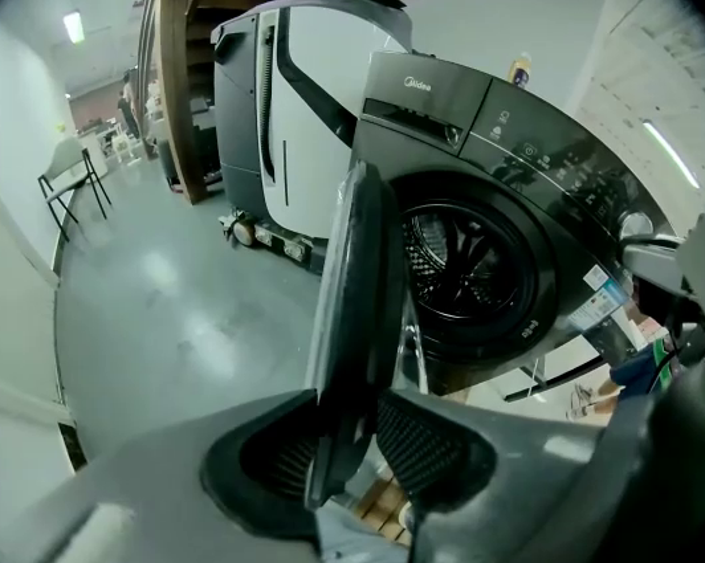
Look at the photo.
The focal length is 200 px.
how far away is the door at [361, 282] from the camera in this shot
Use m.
0.099
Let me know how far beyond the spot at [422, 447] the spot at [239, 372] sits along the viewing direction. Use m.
0.570
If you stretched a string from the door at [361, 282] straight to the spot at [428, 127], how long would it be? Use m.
0.308
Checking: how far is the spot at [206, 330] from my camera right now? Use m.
0.694
